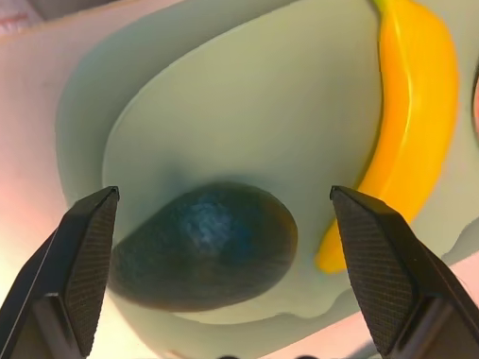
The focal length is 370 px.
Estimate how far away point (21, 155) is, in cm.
17.5
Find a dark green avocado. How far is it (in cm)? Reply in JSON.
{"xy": [219, 244], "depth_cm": 17.0}
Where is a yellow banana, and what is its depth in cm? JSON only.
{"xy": [419, 59], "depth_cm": 19.1}
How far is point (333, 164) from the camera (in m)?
0.209
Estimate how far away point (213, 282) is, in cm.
17.4
